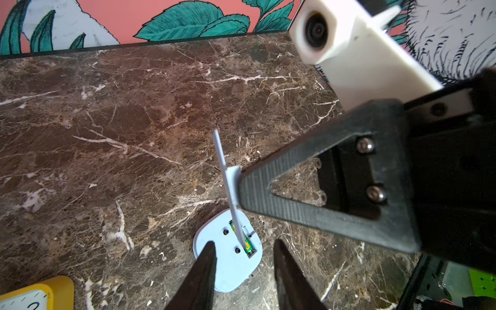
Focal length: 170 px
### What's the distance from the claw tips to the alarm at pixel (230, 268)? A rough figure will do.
about 18 centimeters

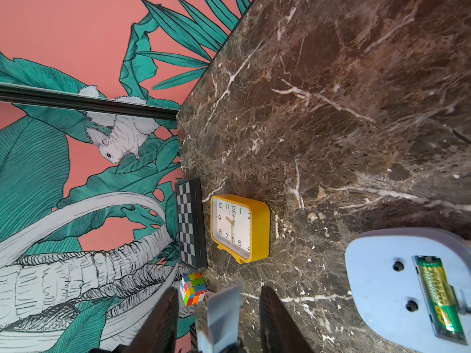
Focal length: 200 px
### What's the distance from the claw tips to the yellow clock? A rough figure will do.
about 30 centimeters

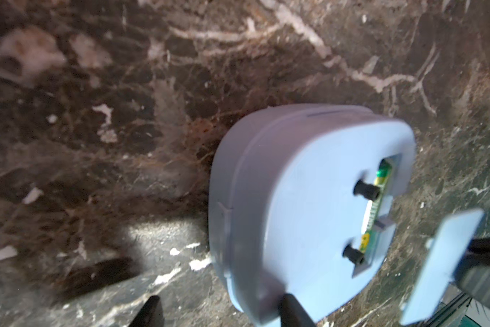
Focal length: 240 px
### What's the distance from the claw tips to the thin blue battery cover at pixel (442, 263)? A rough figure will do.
about 9 centimeters

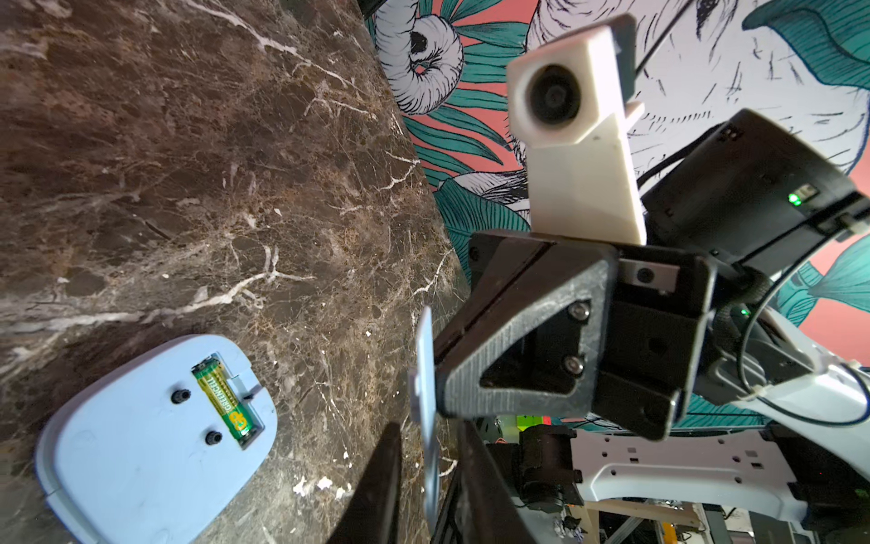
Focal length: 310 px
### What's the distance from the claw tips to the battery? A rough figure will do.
about 16 centimeters

